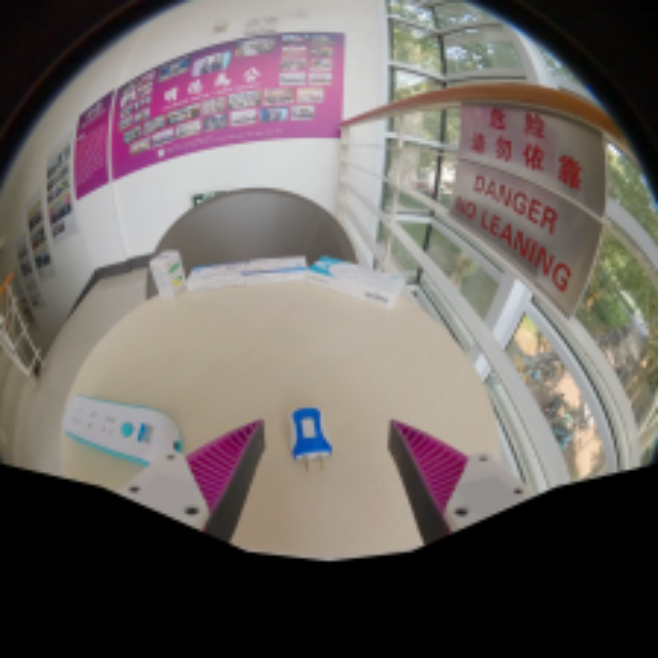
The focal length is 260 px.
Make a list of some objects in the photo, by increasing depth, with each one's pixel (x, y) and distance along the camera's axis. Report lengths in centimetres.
white box: [168, 271]; 36.7 cm
white box: [380, 289]; 39.3 cm
white box: [215, 274]; 42.4 cm
white box: [259, 271]; 43.1 cm
gray chair: [227, 227]; 92.8 cm

